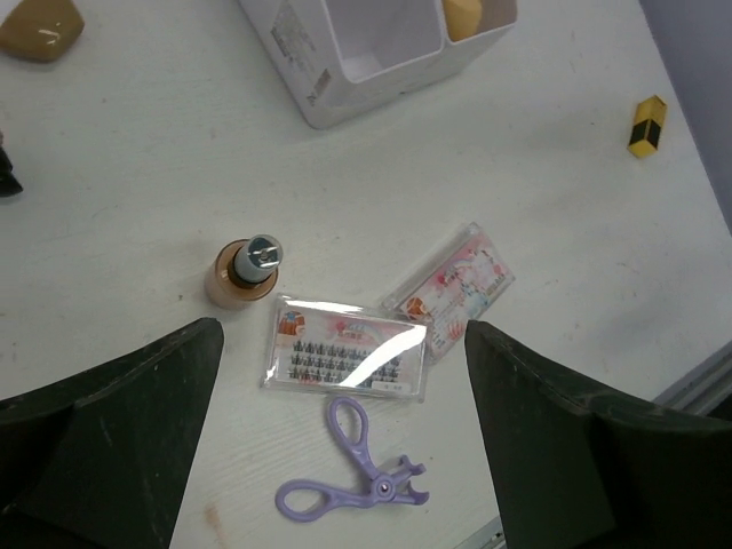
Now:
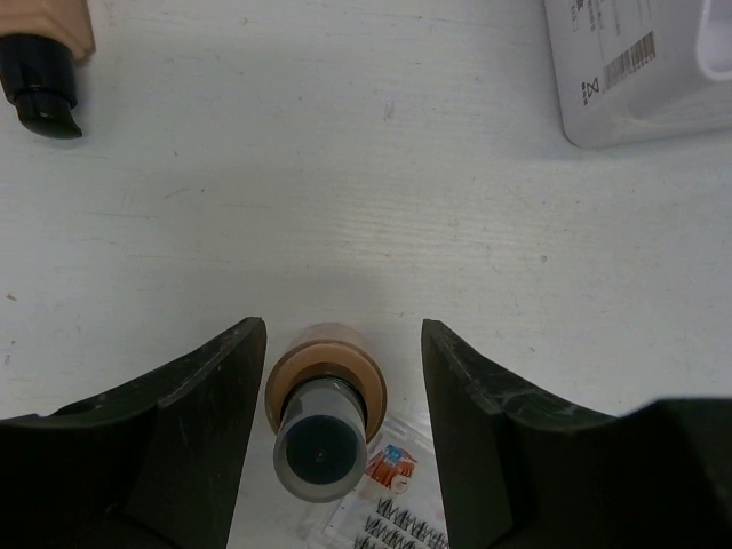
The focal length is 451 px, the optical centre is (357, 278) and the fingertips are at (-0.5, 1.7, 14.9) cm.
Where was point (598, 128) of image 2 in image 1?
[324, 116]
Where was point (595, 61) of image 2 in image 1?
[308, 84]
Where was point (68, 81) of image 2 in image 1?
[4, 156]
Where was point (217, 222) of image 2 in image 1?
[134, 222]
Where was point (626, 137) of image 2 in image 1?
[338, 117]
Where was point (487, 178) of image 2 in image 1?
[280, 157]
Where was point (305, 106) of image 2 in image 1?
[164, 142]
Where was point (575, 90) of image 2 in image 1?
[305, 101]
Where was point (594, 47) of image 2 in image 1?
[305, 78]
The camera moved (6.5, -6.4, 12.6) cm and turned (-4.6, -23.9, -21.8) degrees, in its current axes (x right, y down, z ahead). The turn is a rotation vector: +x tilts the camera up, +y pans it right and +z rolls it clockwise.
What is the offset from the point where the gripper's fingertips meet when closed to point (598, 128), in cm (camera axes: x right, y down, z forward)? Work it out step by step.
Match in image 1: (324, 116)
Lens distortion: small
Corrected for the turn = (324, 116) rotated by (4.6, 23.9, 21.8) degrees = (597, 95)
Shift in y = 95 − 128 = -33 px
Pixels from centre = 95 − 278 = -183 px
Depth = (focal length × move down − pixels from centre × move ahead) ÷ shift = (451 × (-6.4) − (-183) × 12.6) ÷ (-33) = (-2886.4 − (-2305.8)) ÷ (-33) = -580.6 ÷ (-33) = 17.6 cm
Right of the camera = (x − centre x) × depth ÷ focal length = (598 − 357) × 17.6 ÷ 451 = 9.4 cm
Down from the camera = (y − centre y) × depth ÷ focal length = (128 − 278) × 17.6 ÷ 451 = -5.9 cm
From the fingertips = (right, down, depth) − fingertips = (9.4, -5.9, 17.6) − (-0.5, 1.7, 14.9) = (9.9, -7.6, 2.7) cm
Is that point where the fingertips would close? no
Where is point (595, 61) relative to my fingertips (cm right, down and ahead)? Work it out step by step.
Match in image 1: (308, 84)
Lens distortion: small
Corrected for the turn = (308, 84) rotated by (4.6, 23.9, 21.8) degrees = (594, 55)
Shift in y = 55 − 61 = -6 px, too small to triangulate
Depth by eye ≈ 15.7 cm
Right of the camera ≈ 8.4 cm
Down from the camera ≈ -7.7 cm
From the fingertips = (right, down, depth) − fingertips = (8.4, -7.7, 15.7) − (-0.5, 1.7, 14.9) = (8.9, -9.4, 0.8) cm
Is that point where the fingertips would close? no
